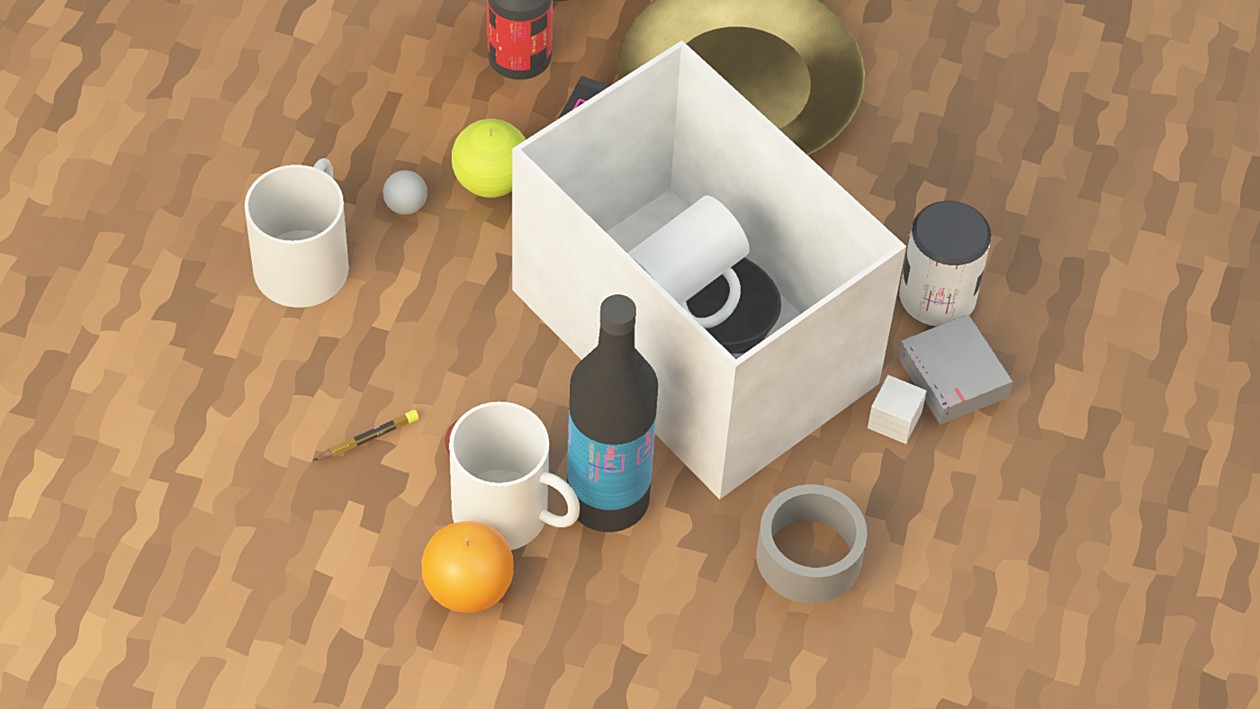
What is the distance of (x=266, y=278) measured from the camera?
2.649 metres

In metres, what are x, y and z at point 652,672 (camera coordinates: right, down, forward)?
(0.019, 0.279, 2.470)

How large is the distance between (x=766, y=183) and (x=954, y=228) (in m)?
0.181

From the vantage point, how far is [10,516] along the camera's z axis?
2.535m

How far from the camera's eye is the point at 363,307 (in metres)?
2.675

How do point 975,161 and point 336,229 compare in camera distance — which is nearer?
point 336,229

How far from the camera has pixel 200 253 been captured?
270.4 cm

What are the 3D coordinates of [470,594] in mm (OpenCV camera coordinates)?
(-139, 208, 2447)

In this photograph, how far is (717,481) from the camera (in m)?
2.553

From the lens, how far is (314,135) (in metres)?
2.788

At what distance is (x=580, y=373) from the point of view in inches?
94.27

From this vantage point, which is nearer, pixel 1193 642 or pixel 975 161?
pixel 1193 642

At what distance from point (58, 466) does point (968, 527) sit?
2.726 ft

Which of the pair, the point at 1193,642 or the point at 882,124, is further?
the point at 882,124

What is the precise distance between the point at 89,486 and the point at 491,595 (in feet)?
1.292

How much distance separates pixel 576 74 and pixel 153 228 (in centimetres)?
45.4

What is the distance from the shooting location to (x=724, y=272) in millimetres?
2575
